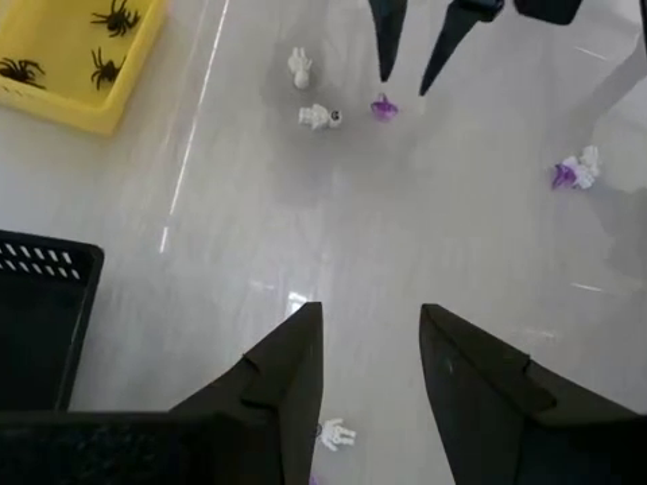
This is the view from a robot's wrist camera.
Would you say the little white skeleton at [317, 116] is less than 20 cm from the gripper's fingertips? no
Where along the depth axis is the black spider at [119, 20], counting from the camera? [centimetres] Roughly is fine. around 32 cm
To point the jaws dead-on at the black spider at [119, 20], how much should they move horizontally and vertically in the tool frame? [centimetres] Roughly is fine. 17 cm to the left, 10 cm up
